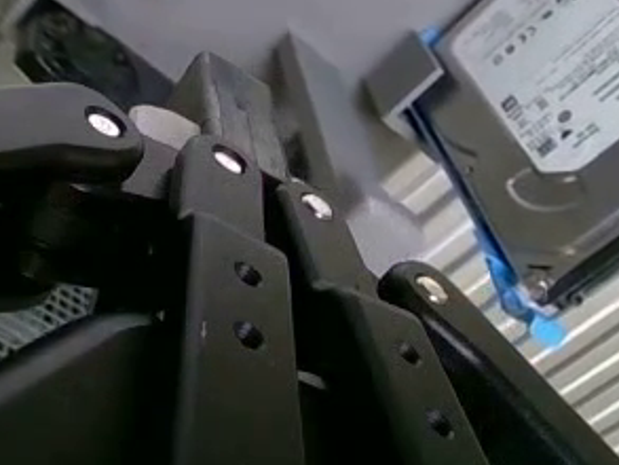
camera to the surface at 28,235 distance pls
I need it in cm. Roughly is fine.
About 10 cm.

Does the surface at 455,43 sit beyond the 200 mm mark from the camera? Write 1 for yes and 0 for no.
1

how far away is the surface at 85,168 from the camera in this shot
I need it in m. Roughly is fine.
About 0.10 m.

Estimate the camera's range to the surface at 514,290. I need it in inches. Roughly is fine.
About 12 in.

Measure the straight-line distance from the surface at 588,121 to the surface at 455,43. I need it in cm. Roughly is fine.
About 9 cm.

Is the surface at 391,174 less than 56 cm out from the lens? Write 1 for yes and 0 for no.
1

